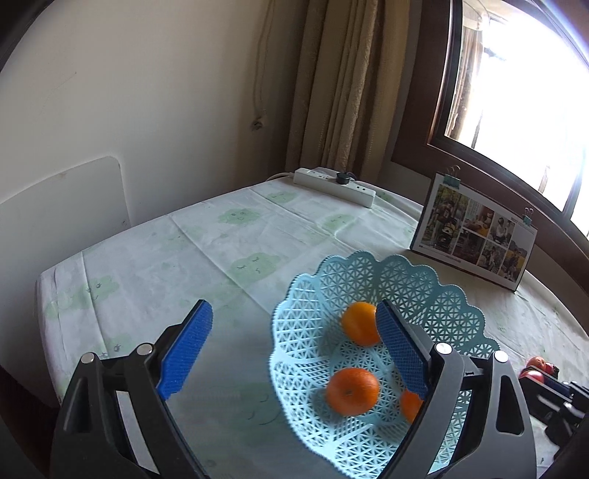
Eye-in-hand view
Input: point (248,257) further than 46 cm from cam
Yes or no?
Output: No.
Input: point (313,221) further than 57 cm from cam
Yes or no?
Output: No.
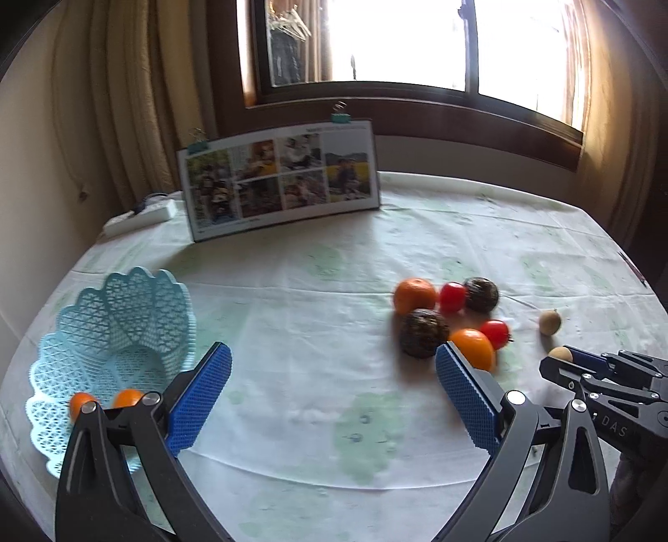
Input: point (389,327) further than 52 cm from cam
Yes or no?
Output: No.
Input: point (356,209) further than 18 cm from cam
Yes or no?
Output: Yes.
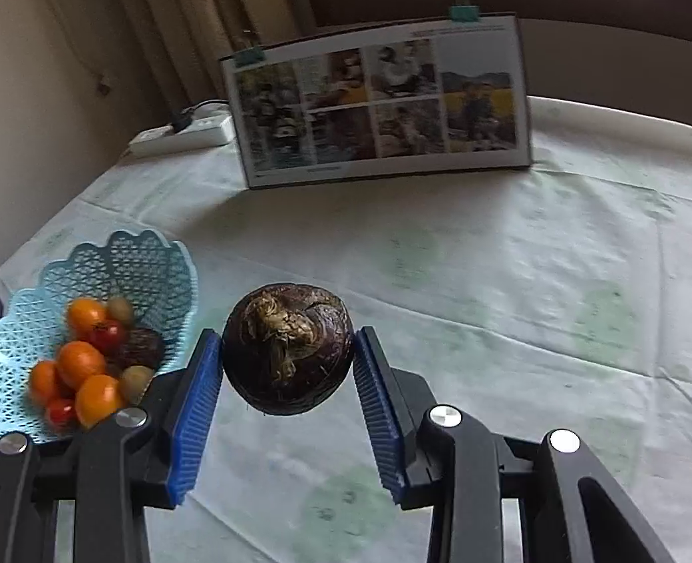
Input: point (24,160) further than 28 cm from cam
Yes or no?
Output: Yes.
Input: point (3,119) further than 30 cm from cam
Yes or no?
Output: Yes.
